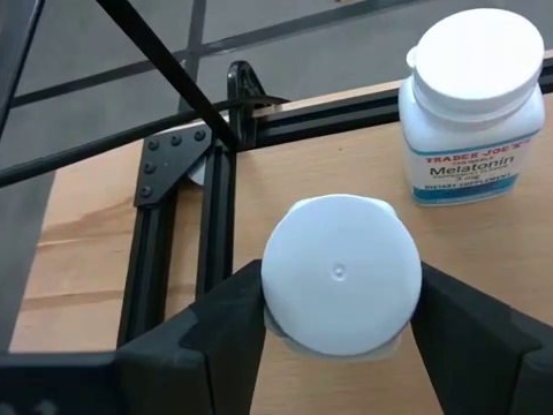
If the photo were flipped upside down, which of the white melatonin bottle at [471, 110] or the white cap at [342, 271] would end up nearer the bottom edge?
the white melatonin bottle
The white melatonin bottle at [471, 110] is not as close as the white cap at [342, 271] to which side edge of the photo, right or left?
left
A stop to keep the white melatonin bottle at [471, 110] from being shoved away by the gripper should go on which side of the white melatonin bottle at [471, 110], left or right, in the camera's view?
right
